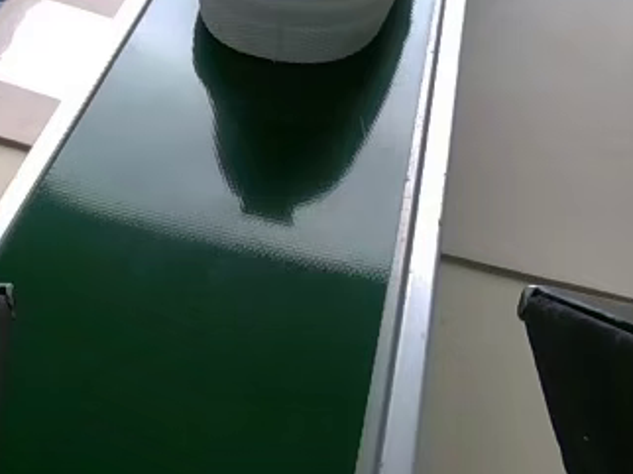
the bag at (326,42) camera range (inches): no bag in this image
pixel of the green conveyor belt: (185,390)
